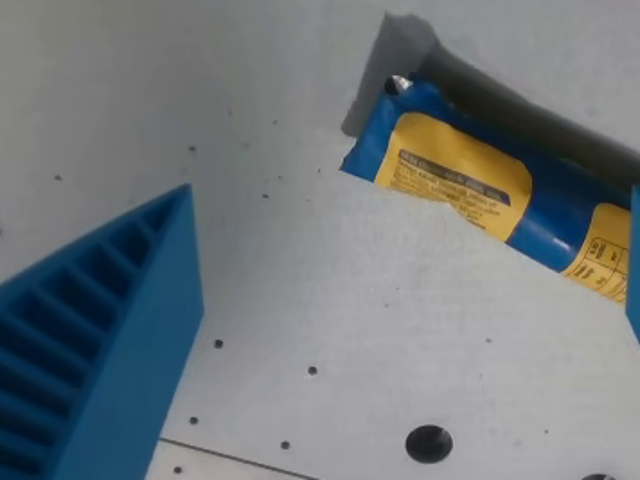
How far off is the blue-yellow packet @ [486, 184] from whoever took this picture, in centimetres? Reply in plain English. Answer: 33.7 cm, roughly.
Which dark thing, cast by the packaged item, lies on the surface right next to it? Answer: shadow
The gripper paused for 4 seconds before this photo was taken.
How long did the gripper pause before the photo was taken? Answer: 4 seconds
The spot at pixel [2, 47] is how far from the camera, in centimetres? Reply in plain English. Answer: About 36.2 cm.
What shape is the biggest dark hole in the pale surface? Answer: round
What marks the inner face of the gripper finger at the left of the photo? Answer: parallel ridges or slots
